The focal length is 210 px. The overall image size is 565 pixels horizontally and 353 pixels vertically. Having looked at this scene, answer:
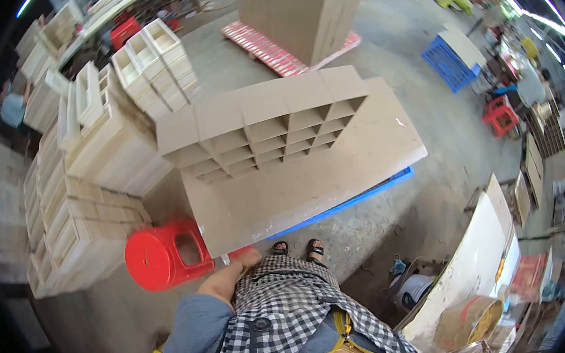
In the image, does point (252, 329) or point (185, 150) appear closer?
point (252, 329)

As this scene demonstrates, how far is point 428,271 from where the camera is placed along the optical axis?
1.10m

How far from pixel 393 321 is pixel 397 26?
262.6cm

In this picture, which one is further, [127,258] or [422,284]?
[422,284]

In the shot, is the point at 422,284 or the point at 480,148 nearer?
the point at 422,284

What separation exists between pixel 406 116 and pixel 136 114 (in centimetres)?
151.9

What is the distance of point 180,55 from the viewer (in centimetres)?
72.8

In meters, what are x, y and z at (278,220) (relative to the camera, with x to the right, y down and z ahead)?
(-0.017, 0.186, 0.843)

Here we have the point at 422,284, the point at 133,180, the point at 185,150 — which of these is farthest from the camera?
the point at 133,180

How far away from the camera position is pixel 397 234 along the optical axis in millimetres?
1274

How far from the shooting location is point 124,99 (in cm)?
81.0

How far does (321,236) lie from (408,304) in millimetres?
734

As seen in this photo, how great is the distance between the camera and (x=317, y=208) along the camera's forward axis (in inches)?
33.59

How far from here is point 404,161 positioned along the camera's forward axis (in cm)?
90.1

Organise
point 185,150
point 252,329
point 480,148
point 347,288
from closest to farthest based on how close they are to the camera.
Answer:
point 252,329 < point 185,150 < point 347,288 < point 480,148

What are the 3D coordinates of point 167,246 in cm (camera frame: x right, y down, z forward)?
(-53.5, 32.7, 79.6)

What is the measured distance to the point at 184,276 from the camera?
81.4cm

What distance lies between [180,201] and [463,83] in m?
3.08

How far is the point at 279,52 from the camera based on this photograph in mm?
1358

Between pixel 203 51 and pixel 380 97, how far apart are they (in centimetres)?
177.1

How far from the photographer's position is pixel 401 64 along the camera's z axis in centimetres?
149.8

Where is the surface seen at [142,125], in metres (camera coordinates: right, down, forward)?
(-0.796, -0.283, 0.938)

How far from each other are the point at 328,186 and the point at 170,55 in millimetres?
926
